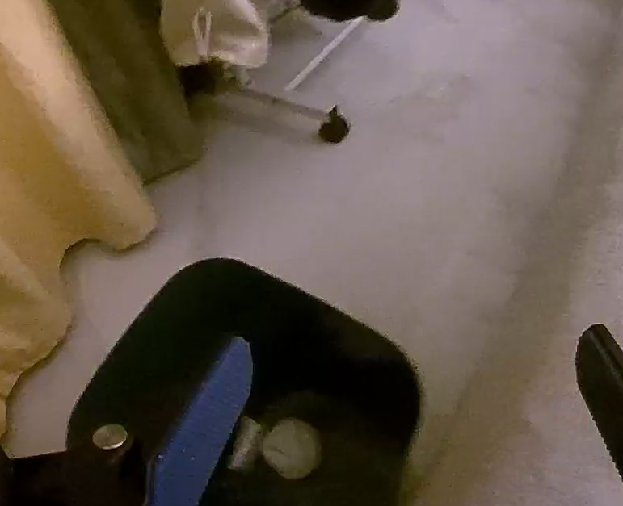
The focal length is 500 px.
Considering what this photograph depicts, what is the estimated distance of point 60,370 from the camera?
2.246 feet

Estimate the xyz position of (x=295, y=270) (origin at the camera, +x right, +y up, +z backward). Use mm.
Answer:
(-23, -25, -702)

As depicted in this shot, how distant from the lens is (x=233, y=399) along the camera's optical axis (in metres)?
0.11

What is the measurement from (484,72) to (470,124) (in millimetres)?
157

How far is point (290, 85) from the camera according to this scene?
33.07 inches

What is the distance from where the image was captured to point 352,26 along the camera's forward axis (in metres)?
0.93

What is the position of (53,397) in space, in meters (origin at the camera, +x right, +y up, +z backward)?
(-0.399, -0.223, -0.661)

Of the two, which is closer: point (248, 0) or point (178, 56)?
point (248, 0)

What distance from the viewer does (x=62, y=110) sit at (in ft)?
1.80

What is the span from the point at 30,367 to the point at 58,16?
50.5 centimetres

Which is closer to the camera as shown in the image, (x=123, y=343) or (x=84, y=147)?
(x=123, y=343)

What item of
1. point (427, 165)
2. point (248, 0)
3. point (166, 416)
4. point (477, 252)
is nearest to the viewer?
point (166, 416)

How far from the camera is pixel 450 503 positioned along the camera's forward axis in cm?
17.0

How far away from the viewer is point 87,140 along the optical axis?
60.7 centimetres

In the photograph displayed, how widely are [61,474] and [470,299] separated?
23.83 inches

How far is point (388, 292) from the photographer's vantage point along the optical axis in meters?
0.66

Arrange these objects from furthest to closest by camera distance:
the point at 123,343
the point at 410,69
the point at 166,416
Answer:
the point at 410,69
the point at 123,343
the point at 166,416

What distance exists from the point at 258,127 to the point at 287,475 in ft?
1.94

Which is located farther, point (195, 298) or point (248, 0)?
point (248, 0)

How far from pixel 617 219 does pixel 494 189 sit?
53.6 cm

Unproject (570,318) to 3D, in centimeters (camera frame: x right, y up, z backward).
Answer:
(10.5, -2.9, -18.4)

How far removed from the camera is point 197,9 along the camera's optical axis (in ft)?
1.60

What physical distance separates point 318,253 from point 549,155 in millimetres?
403
